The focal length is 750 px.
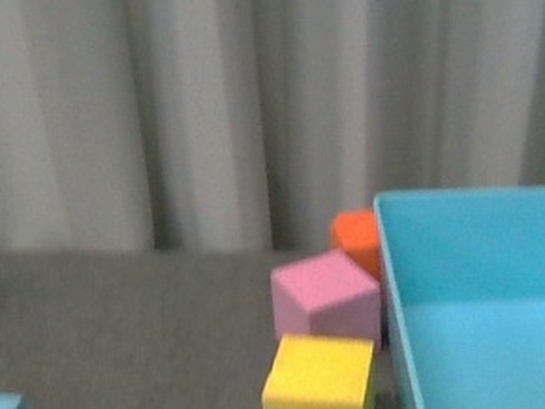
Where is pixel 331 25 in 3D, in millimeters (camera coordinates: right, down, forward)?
(51, -150, 651)

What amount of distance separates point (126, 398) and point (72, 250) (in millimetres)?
242

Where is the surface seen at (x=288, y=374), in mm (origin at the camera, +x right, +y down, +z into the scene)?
(9, 100, 435)

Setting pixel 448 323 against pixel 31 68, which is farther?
pixel 31 68

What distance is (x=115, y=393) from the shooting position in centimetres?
53.6

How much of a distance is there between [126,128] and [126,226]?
0.307 ft

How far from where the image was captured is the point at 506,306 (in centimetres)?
60.2

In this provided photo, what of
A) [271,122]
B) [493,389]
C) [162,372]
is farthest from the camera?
[271,122]

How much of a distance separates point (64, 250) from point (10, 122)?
128 mm

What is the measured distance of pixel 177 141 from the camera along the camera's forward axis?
2.291 feet

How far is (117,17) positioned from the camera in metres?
0.652

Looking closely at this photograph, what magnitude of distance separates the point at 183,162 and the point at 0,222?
19.1 cm

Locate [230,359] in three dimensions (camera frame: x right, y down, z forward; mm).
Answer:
(-32, 117, 562)

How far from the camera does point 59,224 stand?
28.78 inches

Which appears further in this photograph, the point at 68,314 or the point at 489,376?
the point at 68,314

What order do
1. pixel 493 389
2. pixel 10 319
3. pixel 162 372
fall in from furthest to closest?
pixel 10 319 > pixel 162 372 > pixel 493 389

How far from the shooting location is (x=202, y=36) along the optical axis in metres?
0.634

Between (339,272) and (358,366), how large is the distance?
120 mm

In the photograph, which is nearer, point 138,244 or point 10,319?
point 10,319

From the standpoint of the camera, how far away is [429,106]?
0.706 m

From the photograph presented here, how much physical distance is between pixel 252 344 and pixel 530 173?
0.300 meters

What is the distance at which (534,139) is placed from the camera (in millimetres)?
655

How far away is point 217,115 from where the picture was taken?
0.661 metres
